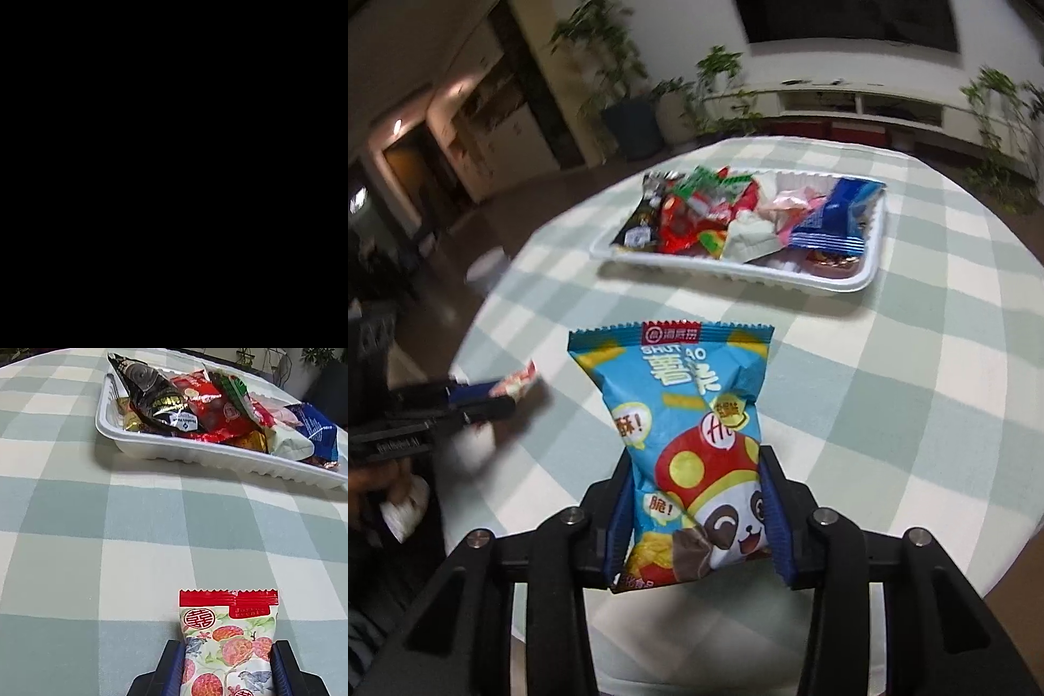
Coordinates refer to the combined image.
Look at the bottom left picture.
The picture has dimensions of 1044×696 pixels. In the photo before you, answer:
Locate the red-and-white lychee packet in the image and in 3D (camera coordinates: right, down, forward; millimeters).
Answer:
[229, 666], at (19, 52, 99)

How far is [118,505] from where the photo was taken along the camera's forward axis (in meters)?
0.200

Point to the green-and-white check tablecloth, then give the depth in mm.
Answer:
[39, 553], 159 mm

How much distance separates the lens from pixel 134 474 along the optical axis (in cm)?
22.8

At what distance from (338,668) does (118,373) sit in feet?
1.019

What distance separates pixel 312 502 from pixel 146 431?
0.538 feet

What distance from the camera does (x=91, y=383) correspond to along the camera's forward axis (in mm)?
345

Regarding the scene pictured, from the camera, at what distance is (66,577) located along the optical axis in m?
0.152

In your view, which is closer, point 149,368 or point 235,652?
point 235,652

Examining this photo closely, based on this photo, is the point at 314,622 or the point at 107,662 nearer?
the point at 107,662

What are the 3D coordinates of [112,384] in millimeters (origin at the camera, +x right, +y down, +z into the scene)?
(-66, -139, 281)

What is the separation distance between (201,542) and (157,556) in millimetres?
32

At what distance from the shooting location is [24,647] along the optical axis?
0.120 metres

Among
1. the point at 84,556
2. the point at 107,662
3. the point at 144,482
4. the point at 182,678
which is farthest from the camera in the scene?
the point at 144,482

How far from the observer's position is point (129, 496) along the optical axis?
0.208 metres

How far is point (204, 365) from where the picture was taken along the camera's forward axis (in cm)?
51.5

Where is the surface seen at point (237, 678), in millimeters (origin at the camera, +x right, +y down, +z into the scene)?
(21, 54, 95)

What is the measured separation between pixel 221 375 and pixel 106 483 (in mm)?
153

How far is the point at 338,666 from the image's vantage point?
0.144m
